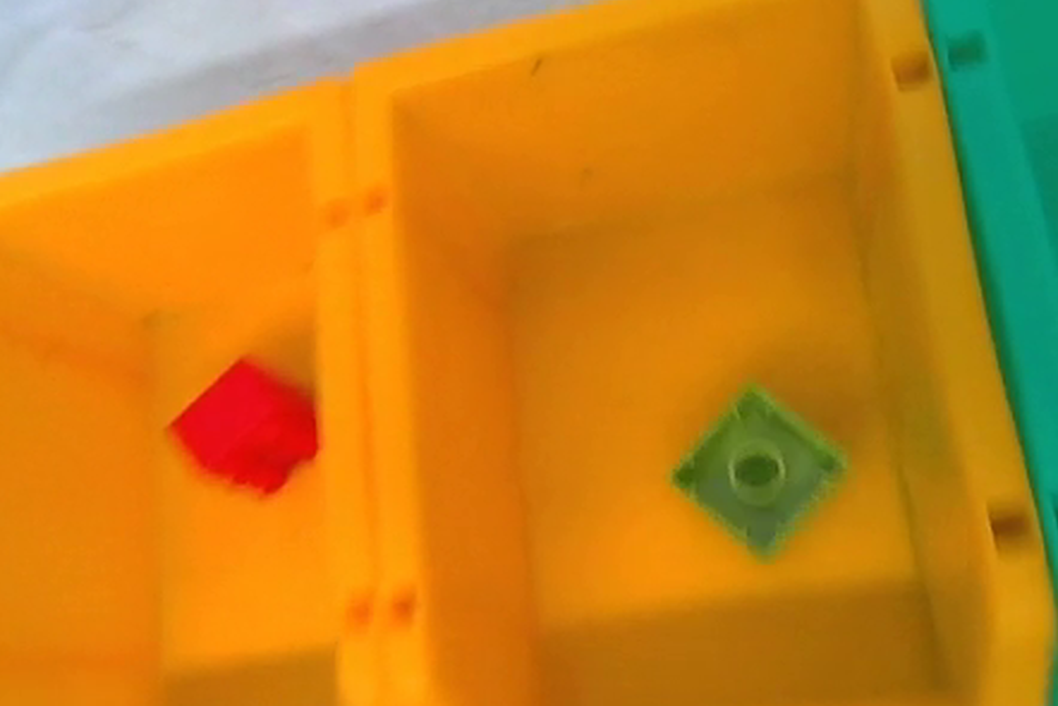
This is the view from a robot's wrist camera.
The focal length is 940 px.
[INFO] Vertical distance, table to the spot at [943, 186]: 8 cm
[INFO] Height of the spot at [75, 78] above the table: 0 cm
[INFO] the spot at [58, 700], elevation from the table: 4 cm
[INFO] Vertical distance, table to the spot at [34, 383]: 5 cm
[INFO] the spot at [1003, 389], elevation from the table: 8 cm
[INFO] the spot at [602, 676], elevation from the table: 0 cm
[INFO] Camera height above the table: 25 cm
